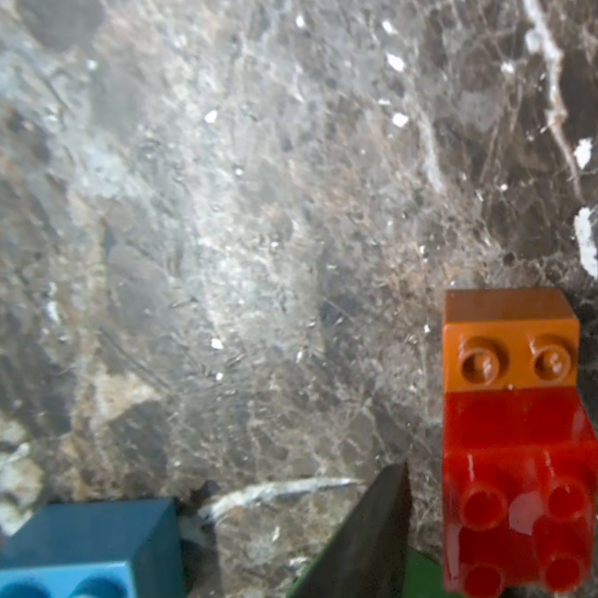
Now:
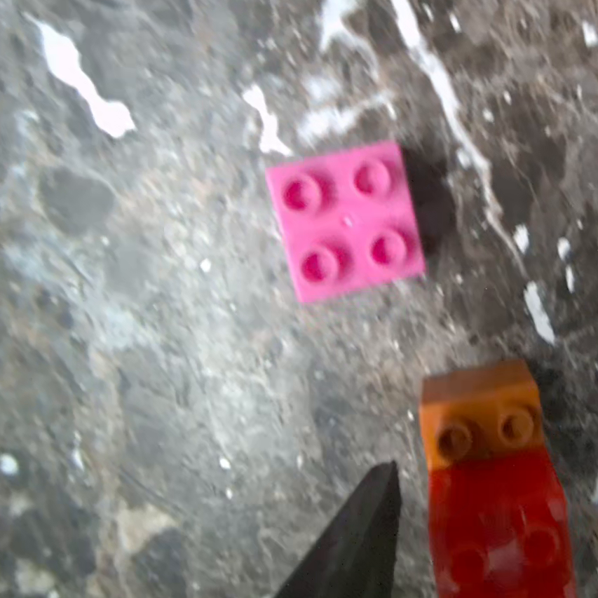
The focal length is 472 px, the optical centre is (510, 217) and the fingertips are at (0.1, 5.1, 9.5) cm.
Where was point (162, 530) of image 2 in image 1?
[143, 401]
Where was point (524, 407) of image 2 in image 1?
[562, 344]
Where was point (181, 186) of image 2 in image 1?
[187, 13]
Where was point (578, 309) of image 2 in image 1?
out of view
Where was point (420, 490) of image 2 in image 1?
[427, 408]
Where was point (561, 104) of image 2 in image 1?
out of view
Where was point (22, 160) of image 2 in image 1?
out of view
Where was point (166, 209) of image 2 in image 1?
[167, 38]
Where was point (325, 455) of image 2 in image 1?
[328, 354]
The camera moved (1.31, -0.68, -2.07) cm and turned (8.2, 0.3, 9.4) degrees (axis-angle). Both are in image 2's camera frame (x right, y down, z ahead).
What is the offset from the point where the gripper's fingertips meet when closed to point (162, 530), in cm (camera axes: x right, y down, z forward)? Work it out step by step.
In image 1: (143, 401)
Lens distortion: small, but non-square pixels can throw off triangulation
Estimated depth ≈ 13.2 cm
Right of the camera ≈ -9.8 cm
Down from the camera ≈ 8.2 cm
From the fingertips = (right, down, depth) - fingertips = (-9.8, 8.2, 13.2) - (0.1, 5.1, 9.5) = (-9.9, 3.1, 3.7) cm
Is that point where the fingertips would close? no
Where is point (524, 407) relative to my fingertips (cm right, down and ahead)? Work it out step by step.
In image 1: (562, 344)
Lens distortion: small
Corrected for the turn = (562, 344) rotated by (-8.2, -0.3, -9.4) degrees = (589, 409)
Disparity in x = 589 - 524 = 65 px
Pixels from centre = 589 - 510 = 79 px
Depth = (focal length * move right - pixels from centre * move ahead) / disparity = (472 * 1.31 - 79 * (-2.07)) / 65 = (618.32 - (-163.53)) / 65 = 781.85 / 65 = 12.0 cm
Right of the camera ≈ 0.4 cm
Down from the camera ≈ 4.5 cm
From the fingertips = (right, down, depth) - fingertips = (0.4, 4.5, 12.0) - (0.1, 5.1, 9.5) = (0.3, -0.6, 2.5) cm
Is that point where the fingertips would close? no
